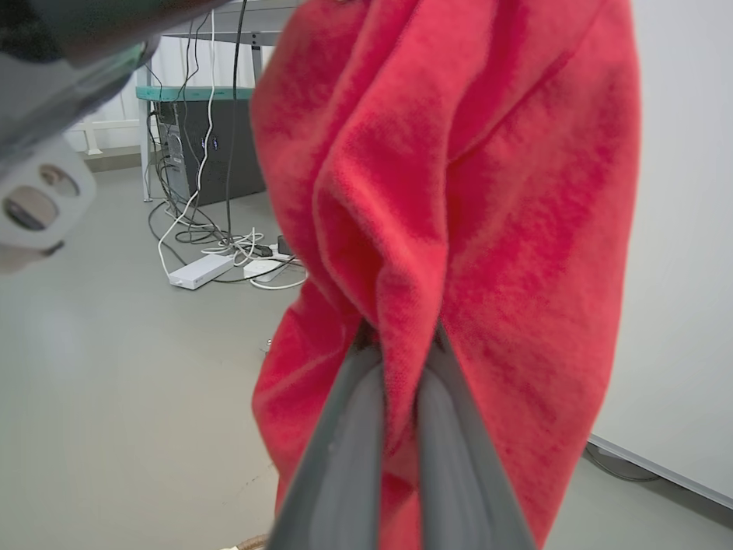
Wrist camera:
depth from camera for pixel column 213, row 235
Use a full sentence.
The distance between the lens and pixel column 213, row 235 is 157 cm.
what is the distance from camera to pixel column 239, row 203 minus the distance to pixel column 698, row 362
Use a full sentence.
The additional distance from the camera to pixel column 239, row 203, beyond pixel column 698, row 362, is 152 cm.
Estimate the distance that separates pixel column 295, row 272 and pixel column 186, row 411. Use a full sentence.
The real-world distance between pixel column 295, row 272 and pixel column 186, row 411 is approximately 61 cm.
